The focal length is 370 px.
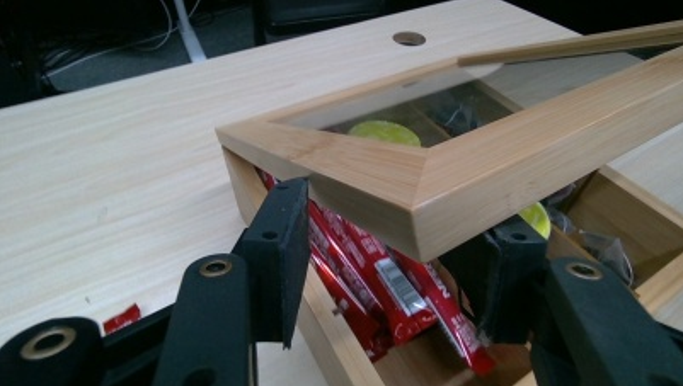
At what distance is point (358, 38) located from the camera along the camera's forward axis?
0.551 m

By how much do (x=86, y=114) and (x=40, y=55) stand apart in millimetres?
1843

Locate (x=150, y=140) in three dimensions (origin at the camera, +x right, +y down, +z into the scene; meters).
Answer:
(-0.196, -0.054, 0.381)

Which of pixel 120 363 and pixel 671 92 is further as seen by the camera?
pixel 671 92

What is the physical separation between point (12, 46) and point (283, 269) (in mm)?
2026

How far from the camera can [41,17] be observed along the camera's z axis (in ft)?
5.648

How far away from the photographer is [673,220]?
0.731 ft

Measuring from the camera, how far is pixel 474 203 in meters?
0.081

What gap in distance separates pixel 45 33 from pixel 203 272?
2.356 meters

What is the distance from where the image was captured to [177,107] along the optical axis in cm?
42.0

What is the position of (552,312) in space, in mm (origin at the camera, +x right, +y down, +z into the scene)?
(38, 21, 65)

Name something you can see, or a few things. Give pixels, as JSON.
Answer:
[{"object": "loose red sachet", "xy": [121, 317]}]

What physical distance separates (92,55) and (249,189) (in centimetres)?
203.5

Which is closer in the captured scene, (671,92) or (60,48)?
(671,92)

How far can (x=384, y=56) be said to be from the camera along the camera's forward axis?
51.1cm

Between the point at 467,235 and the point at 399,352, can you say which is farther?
the point at 399,352

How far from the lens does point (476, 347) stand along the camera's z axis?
18.5cm

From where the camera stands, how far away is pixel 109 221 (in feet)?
1.012
